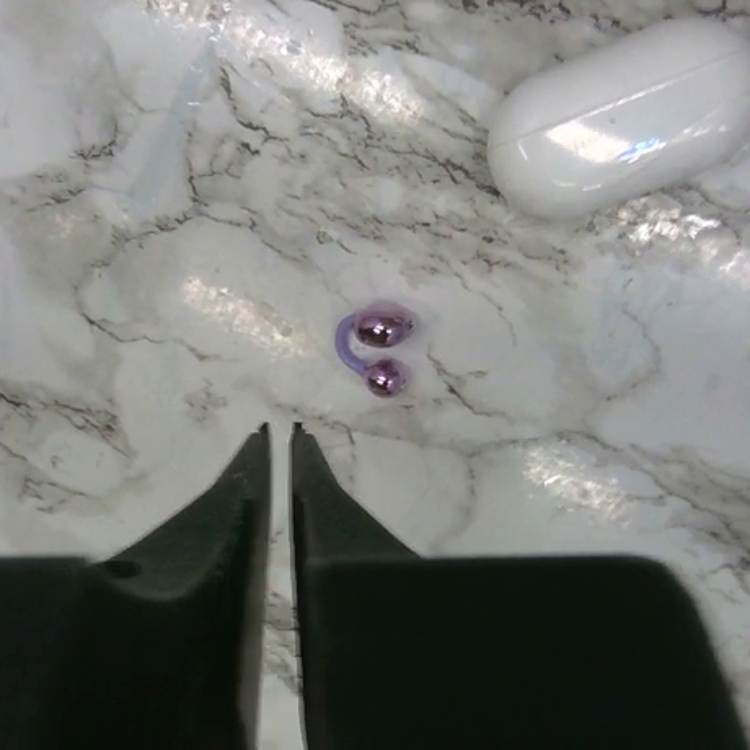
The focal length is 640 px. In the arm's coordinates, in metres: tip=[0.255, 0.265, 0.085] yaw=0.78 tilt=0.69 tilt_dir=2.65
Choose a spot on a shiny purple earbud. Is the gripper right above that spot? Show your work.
Shiny purple earbud: pixel (380, 325)
Going straight down, the gripper lands at: (340, 375)
Error right in the image ≈ 0.014 m
Error up in the image ≈ 0.018 m
Image right, in the arm's axes = (cos(yaw), sin(yaw)) = (cos(0.78), sin(0.78)) = (0.711, 0.703)
Image up, in the arm's axes = (-sin(yaw), cos(yaw)) = (-0.703, 0.711)
Move = error right × image right + error up × image up = 0.014 × (0.711, 0.703) + 0.018 × (-0.703, 0.711) = (-0.003, 0.023) m
Target = tip + move = (0.255, 0.265) + (-0.003, 0.023) = (0.252, 0.288) m
Distance to move = √((-0.003)² + 0.023²) = 0.023 m
Lined up (within 0.02 m)? 0.023 ≥ 0.02, so no
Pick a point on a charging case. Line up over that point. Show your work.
Charging case: pixel (649, 110)
Going straight down, the gripper lands at: (340, 375)
Error right in the image ≈ 0.083 m
Error up in the image ≈ 0.077 m
Image right, in the arm's axes = (cos(yaw), sin(yaw)) = (cos(0.78), sin(0.78)) = (0.711, 0.703)
Image up, in the arm's axes = (-sin(yaw), cos(yaw)) = (-0.703, 0.711)
Move = error right × image right + error up × image up = 0.083 × (0.711, 0.703) + 0.077 × (-0.703, 0.711) = (0.005, 0.113) m
Target = tip + move = (0.255, 0.265) + (0.005, 0.113) = (0.260, 0.378) m
Distance to move = √(0.005² + 0.113²) = 0.113 m
Already lined up (within 0.02 m)? 0.113 ≥ 0.02, so no
